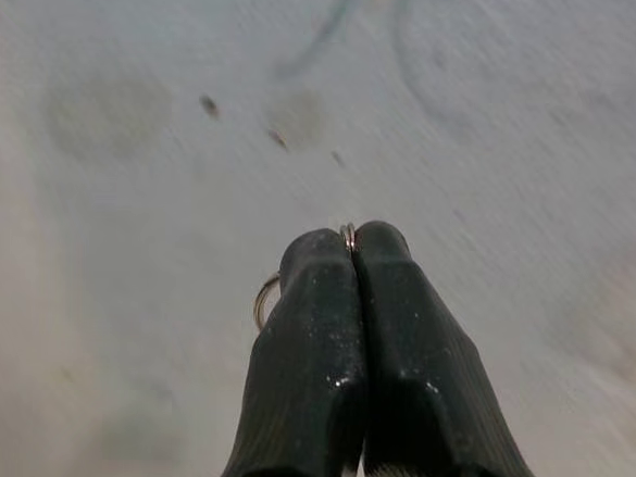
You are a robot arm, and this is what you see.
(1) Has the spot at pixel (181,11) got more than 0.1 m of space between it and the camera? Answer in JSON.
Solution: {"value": true}
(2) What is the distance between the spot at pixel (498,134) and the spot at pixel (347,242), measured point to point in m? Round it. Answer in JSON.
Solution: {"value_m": 0.10}
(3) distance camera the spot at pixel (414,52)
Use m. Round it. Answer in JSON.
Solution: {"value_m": 0.16}
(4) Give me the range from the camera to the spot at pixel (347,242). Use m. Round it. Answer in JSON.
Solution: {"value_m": 0.09}
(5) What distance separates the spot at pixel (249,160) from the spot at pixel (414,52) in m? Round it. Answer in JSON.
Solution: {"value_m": 0.08}
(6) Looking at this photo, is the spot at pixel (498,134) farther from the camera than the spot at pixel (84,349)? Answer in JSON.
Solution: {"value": false}
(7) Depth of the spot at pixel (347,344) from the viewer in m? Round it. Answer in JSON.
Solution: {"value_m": 0.06}
